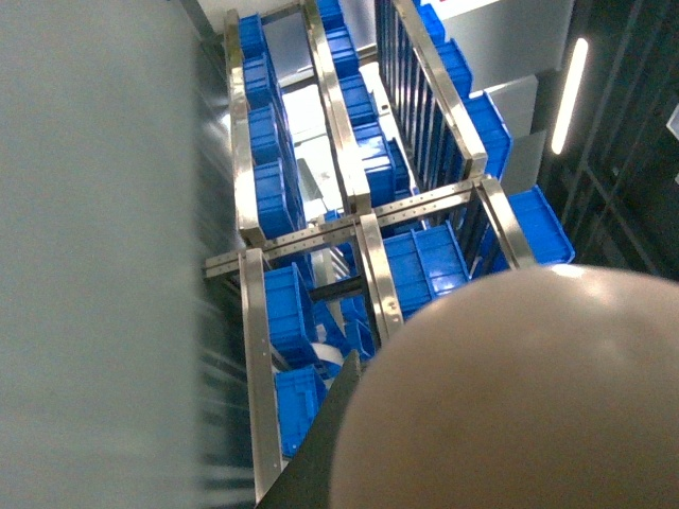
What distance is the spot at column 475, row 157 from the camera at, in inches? 77.0 in
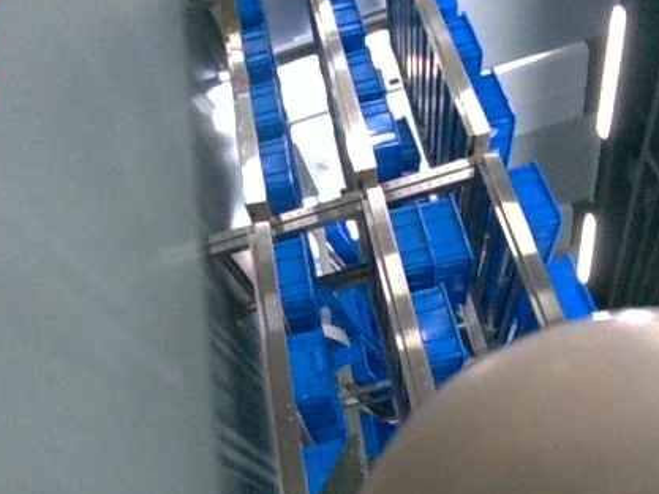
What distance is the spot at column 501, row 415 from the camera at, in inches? 3.1 in
